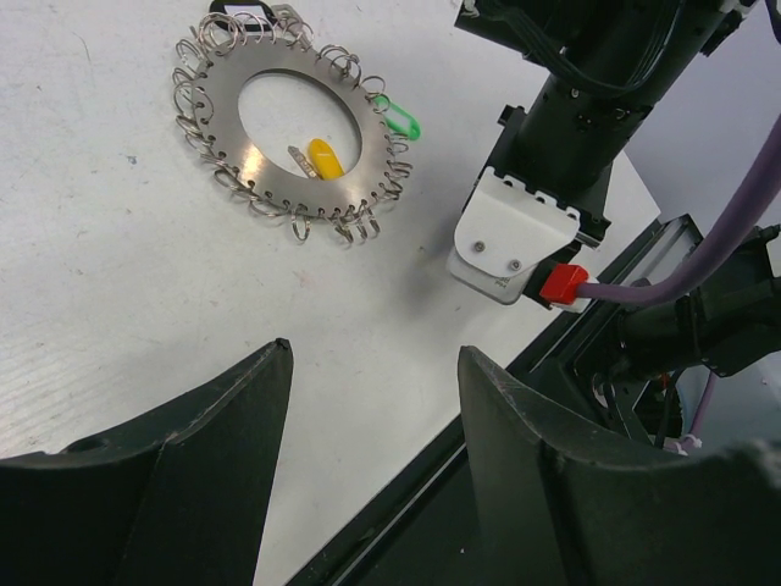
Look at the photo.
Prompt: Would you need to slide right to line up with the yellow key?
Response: no

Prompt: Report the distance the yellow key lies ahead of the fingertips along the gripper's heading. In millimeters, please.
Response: 189 mm

